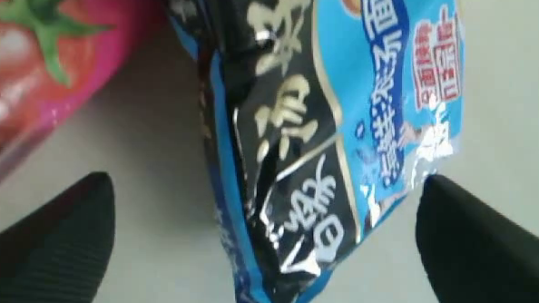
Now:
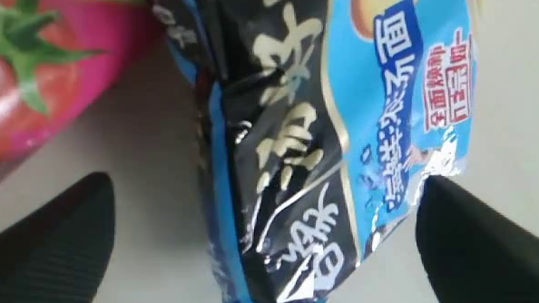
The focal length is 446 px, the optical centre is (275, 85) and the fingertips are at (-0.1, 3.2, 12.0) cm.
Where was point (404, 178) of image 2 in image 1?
[399, 156]
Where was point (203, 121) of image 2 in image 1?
[206, 91]
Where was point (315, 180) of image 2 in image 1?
[312, 151]
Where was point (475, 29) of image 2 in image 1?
[461, 8]
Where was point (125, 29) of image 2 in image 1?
[132, 7]
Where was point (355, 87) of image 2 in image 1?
[345, 62]
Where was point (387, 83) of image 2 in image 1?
[376, 58]
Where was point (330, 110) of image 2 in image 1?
[322, 83]
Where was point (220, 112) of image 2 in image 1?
[220, 78]
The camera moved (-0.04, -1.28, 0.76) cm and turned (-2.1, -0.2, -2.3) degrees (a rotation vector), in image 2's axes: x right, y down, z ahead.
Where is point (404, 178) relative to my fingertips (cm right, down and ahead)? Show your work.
In image 1: (399, 156)
Lens distortion: small
Without the rotation = (399, 156) rotated by (2.1, 0.2, 2.3) degrees = (397, 144)
Parallax in y = 144 − 178 = -34 px
Pixels from centre = 144 − 85 = 59 px
Depth = (focal length × move down − pixels from centre × move ahead) / parallax = (446 × (-1.28) − 59 × 0.76) / (-34) = (-570.88 − 44.84) / (-34) = -615.72 / (-34) = 18.1 cm
Right of the camera = (x − centre x) × depth / focal length = (404 − 275) × 18.1 / 446 = 5.2 cm
Down from the camera = (y − centre y) × depth / focal length = (178 − 85) × 18.1 / 446 = 3.8 cm
From the fingertips = (right, down, depth) − fingertips = (5.2, 3.8, 18.1) − (-0.1, 3.2, 12.0) = (5.3, 0.6, 6.1) cm
Would closing now pinch that exact spot? no
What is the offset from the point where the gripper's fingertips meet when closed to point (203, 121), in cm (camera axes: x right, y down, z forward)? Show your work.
In image 1: (206, 91)
Lens distortion: small
Without the rotation = (206, 91) rotated by (2.1, 0.2, 2.3) degrees = (208, 72)
Parallax in y = 72 − 121 = -49 px
Pixels from centre = 72 − 85 = -13 px
Depth = (focal length × move down − pixels from centre × move ahead) / parallax = (446 × (-1.28) − (-13) × 0.76) / (-49) = (-570.88 − (-9.88)) / (-49) = -561 / (-49) = 11.4 cm
Right of the camera = (x − centre x) × depth / focal length = (203 − 275) × 11.4 / 446 = -1.8 cm
Down from the camera = (y − centre y) × depth / focal length = (121 − 85) × 11.4 / 446 = 0.9 cm
From the fingertips = (right, down, depth) − fingertips = (-1.8, 0.9, 11.4) − (-0.1, 3.2, 12.0) = (-1.7, -2.3, -0.6) cm
Would closing now pinch that exact spot? no
